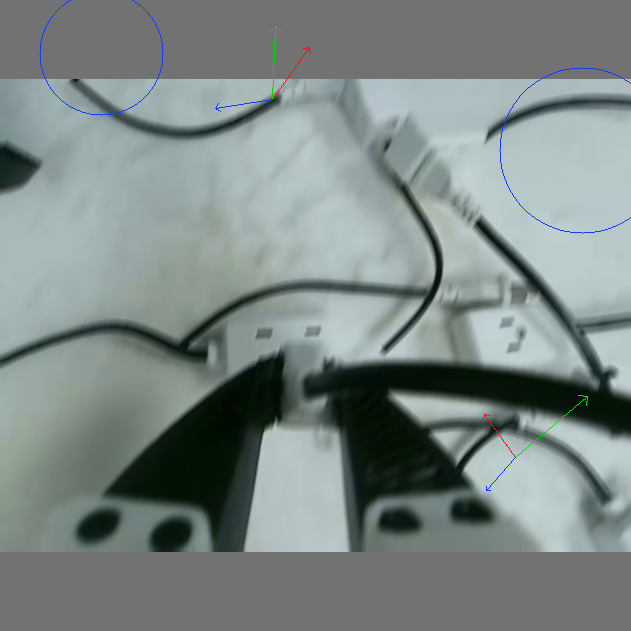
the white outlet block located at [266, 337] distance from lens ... 216 mm
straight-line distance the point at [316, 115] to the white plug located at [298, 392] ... 201 mm
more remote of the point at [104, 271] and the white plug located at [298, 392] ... The point at [104, 271]
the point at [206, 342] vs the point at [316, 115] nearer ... The point at [206, 342]
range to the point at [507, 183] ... 261 mm
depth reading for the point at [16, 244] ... 222 mm
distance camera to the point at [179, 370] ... 210 mm
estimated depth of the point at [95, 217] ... 233 mm
